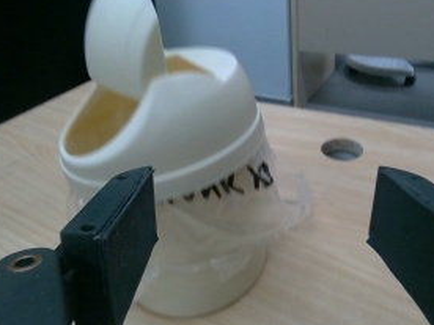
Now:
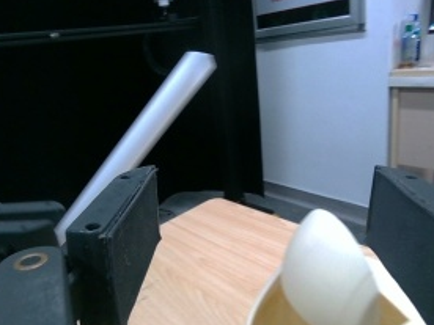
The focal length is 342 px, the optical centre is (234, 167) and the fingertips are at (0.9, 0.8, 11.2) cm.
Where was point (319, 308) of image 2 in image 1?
[107, 57]
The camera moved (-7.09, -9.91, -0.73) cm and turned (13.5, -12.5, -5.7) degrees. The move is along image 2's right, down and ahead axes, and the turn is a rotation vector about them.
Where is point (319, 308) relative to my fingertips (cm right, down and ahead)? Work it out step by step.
In image 1: (107, 57)
Lens distortion: small
Corrected for the turn = (107, 57) rotated by (-13.5, 12.5, 5.7) degrees = (197, 137)
Disparity in y = 137 - 308 = -171 px
Pixels from centre = 137 - 167 = -30 px
Depth = (focal length · move down - pixels from centre · move ahead) / disparity = (342 · (-9.91) - (-30) · (-0.73)) / (-171) = (-3389.22 - 21.9) / (-171) = -3411.12 / (-171) = 19.9 cm
Right of the camera = (x - centre x) · depth / focal length = (319 - 234) · 19.9 / 342 = 4.9 cm
Down from the camera = (y - centre y) · depth / focal length = (308 - 167) · 19.9 / 342 = 8.2 cm
From the fingertips = (right, down, depth) - fingertips = (4.9, 8.2, 19.9) - (0.9, 0.8, 11.2) = (4.0, 7.4, 8.7) cm
Between the fingers? no
